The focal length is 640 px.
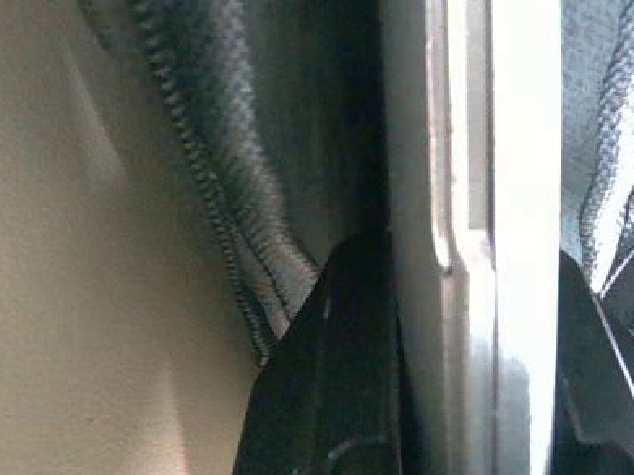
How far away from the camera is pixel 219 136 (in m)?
0.075

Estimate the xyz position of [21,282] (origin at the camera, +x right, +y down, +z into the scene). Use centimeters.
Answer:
(-3.8, 0.6, 8.7)

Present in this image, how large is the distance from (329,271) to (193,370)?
0.038 meters

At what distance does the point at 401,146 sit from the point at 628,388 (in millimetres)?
33

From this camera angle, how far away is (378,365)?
0.211 ft

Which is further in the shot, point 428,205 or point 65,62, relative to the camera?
point 65,62

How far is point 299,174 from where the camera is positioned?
0.079 meters

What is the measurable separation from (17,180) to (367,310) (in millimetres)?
46

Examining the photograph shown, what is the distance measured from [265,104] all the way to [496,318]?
0.034 m

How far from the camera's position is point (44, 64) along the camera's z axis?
0.078m

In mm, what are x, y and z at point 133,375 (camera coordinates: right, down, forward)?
(-25, 19, 92)

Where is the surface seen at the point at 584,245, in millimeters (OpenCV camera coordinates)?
(39, 1, 89)

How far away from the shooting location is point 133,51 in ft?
0.236

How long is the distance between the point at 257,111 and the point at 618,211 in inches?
2.06

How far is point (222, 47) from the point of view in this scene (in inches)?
2.56

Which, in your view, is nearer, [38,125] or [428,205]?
[428,205]

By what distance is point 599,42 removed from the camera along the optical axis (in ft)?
0.213

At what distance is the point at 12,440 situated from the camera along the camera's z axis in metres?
0.089

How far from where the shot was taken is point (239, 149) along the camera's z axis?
7.6 cm

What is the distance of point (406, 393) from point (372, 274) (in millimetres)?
14
